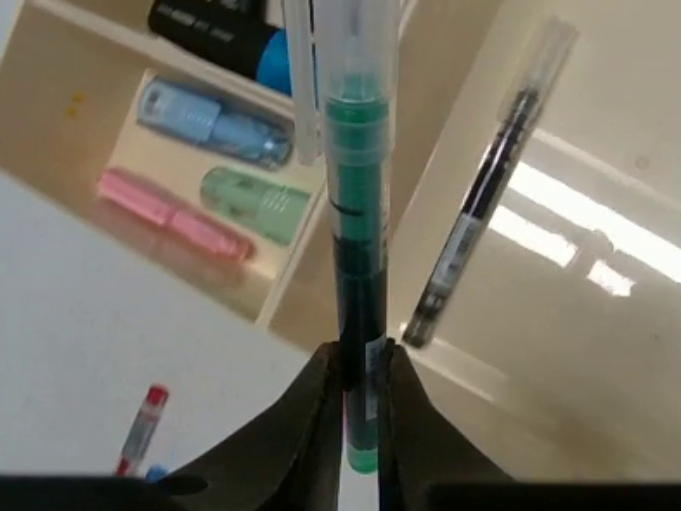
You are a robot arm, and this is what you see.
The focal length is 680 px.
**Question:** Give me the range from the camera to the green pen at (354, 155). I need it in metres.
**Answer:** roughly 0.101 m

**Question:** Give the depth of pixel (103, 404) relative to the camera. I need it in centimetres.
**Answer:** roughly 35.7 cm

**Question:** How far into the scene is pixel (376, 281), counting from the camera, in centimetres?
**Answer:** roughly 12.3 cm

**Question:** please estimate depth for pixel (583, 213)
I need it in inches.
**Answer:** roughly 10.1 in

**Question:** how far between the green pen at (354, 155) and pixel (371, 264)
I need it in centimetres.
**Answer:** roughly 2.4 cm

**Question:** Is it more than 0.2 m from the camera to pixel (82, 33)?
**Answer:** yes

